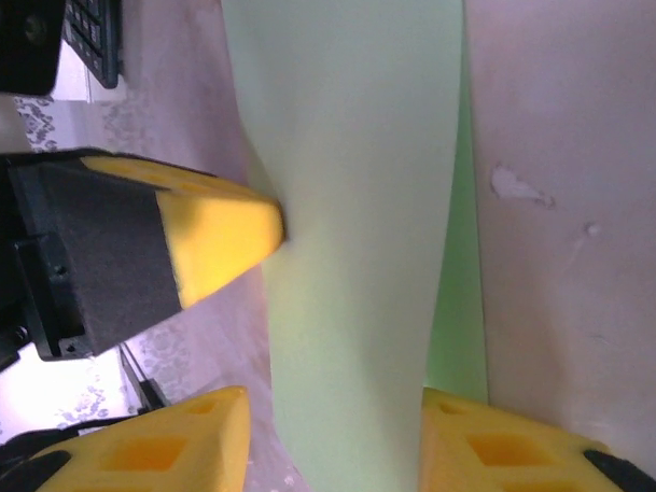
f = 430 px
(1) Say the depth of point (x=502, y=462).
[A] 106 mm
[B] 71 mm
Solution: B
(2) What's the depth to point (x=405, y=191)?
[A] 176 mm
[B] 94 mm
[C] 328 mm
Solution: B
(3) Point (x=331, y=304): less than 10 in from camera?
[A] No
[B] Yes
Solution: B
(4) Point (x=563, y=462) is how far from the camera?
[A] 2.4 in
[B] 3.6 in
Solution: A
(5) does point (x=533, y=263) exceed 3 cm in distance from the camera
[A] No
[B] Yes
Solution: B
